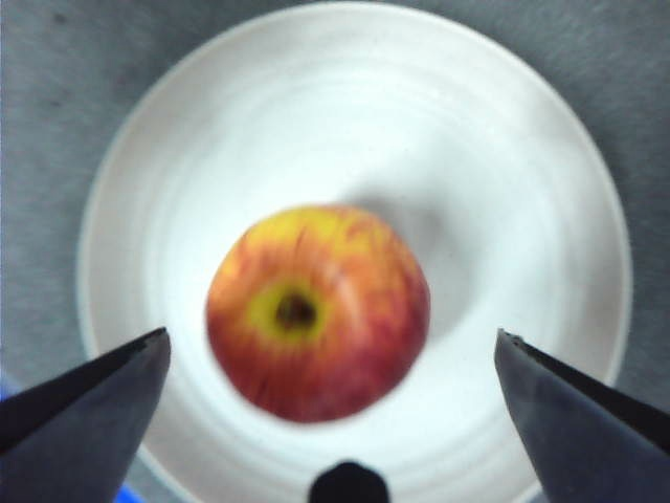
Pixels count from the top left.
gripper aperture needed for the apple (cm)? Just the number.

6.6

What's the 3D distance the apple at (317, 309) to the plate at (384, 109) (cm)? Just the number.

9.7

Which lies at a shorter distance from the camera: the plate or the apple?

apple

